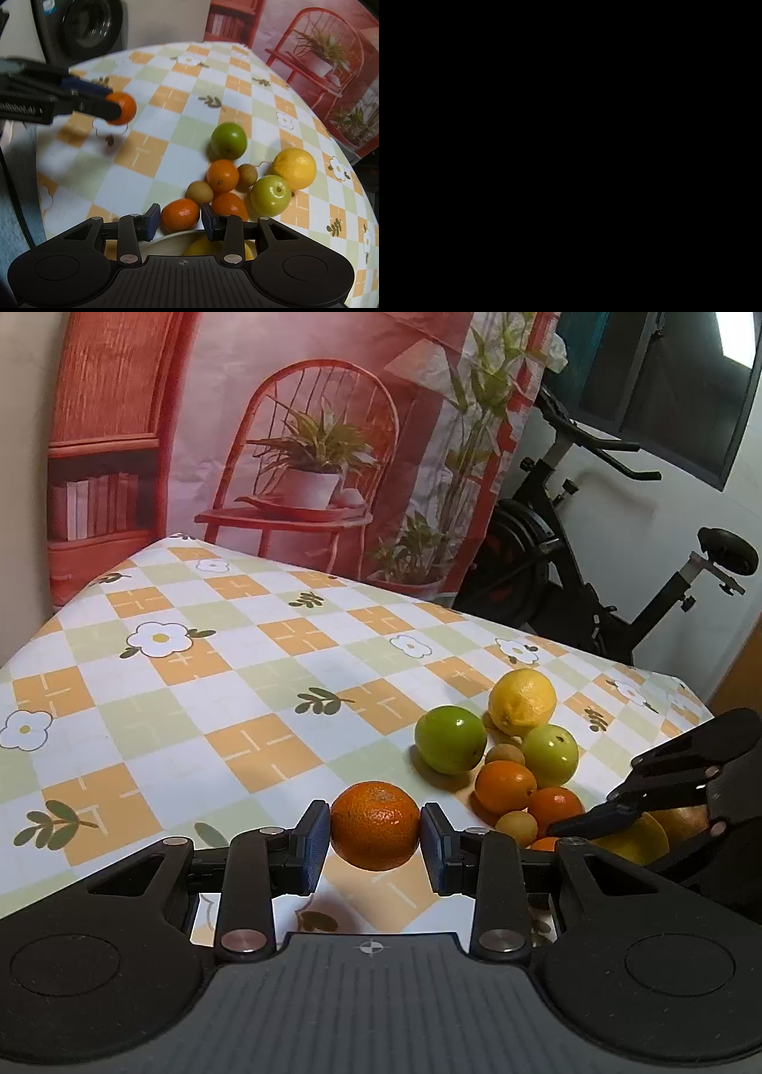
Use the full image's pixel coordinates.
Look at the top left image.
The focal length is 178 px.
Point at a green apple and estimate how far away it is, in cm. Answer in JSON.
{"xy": [228, 141], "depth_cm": 19.3}
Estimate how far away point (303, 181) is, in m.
0.18
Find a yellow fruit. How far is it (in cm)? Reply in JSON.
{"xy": [203, 247], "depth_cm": 12.1}
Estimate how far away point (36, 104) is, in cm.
7.7
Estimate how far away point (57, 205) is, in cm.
16.7
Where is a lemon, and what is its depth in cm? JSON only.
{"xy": [295, 168], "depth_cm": 17.9}
